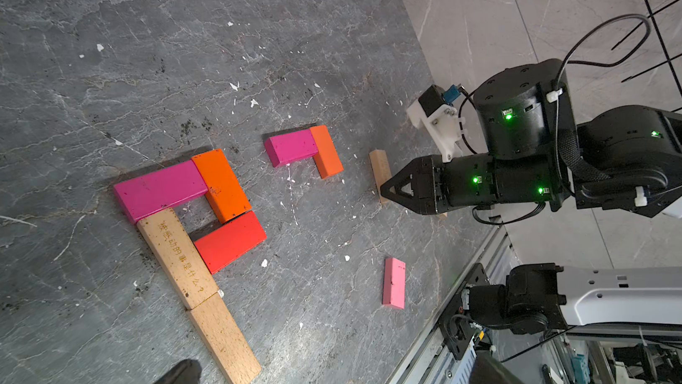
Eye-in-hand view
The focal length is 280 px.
Measure the red rectangular wooden brick located at (219, 247) for me, longest side. No need to be exact.
Answer: 0.06 metres
